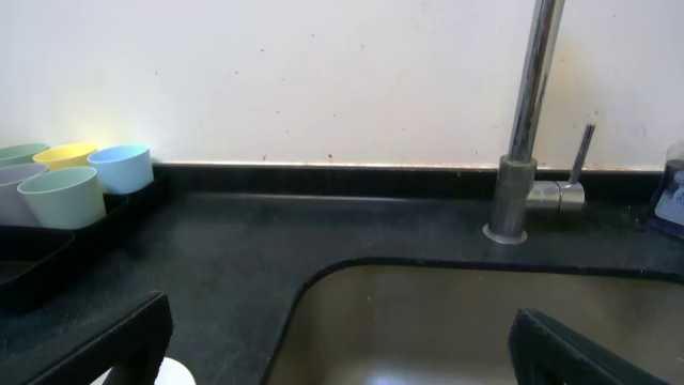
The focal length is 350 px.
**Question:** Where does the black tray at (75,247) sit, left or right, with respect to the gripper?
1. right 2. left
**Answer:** 2. left

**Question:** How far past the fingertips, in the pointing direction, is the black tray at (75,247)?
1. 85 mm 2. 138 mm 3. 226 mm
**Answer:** 3. 226 mm

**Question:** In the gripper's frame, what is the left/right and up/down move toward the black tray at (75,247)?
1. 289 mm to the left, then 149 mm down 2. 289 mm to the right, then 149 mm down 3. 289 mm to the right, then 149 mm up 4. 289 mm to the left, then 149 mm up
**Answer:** 1. 289 mm to the left, then 149 mm down

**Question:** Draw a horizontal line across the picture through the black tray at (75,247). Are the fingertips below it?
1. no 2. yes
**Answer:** 2. yes

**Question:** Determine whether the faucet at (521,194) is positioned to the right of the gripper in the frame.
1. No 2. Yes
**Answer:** 2. Yes

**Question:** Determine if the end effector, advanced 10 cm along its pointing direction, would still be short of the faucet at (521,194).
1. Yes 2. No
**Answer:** 1. Yes

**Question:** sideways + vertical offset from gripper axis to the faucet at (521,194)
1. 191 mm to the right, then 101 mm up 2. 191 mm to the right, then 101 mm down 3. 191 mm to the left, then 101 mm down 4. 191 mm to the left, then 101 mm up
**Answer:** 2. 191 mm to the right, then 101 mm down

